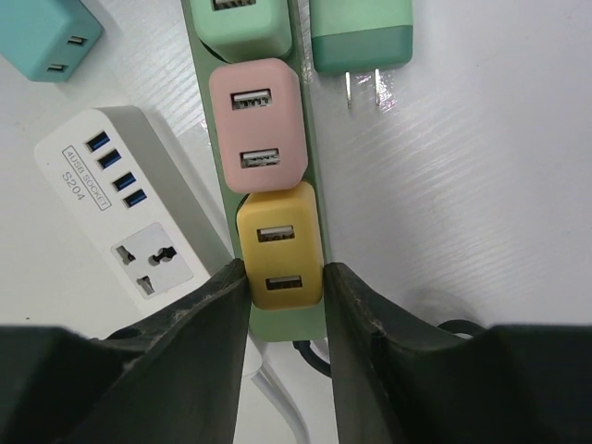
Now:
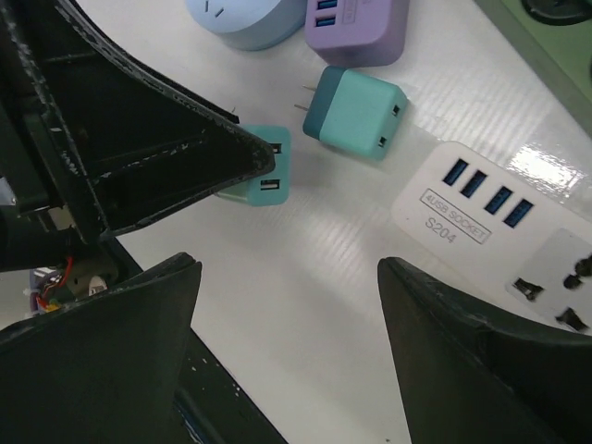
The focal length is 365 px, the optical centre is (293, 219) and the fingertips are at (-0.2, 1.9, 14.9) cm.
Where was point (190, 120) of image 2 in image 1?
out of view
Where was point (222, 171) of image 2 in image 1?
out of view
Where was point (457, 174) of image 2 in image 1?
[100, 143]
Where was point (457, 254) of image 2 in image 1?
[82, 211]
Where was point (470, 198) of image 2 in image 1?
[103, 170]
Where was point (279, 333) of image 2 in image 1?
out of view
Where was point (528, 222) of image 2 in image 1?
[139, 208]
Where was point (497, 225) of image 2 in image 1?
[117, 201]
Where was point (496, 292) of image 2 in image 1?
[103, 250]
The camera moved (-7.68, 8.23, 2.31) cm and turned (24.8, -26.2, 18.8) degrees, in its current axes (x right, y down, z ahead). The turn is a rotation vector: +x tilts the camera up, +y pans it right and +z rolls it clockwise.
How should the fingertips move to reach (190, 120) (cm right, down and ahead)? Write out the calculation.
Same point in image 1: out of view, so can't triangulate
Depth ≈ 14.5 cm
Right of the camera = (x − centre x) × depth ÷ focal length = (190 − 293) × 14.5 ÷ 365 = -4.1 cm
Down from the camera = (y − centre y) × depth ÷ focal length = (120 − 219) × 14.5 ÷ 365 = -3.9 cm
From the fingertips = (right, down, depth) − fingertips = (-4.1, -3.9, 14.5) − (-0.2, 1.9, 14.9) = (-3.9, -5.8, -0.4) cm
Is that point where the fingertips would close? no
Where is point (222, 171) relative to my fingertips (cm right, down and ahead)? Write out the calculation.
Same point in image 1: out of view, so can't triangulate
Depth ≈ 16.1 cm
Right of the camera = (x − centre x) × depth ÷ focal length = (222 − 293) × 16.1 ÷ 365 = -3.1 cm
Down from the camera = (y − centre y) × depth ÷ focal length = (171 − 219) × 16.1 ÷ 365 = -2.1 cm
From the fingertips = (right, down, depth) − fingertips = (-3.1, -2.1, 16.1) − (-0.2, 1.9, 14.9) = (-2.9, -4.0, 1.2) cm
Is that point where the fingertips would close? no
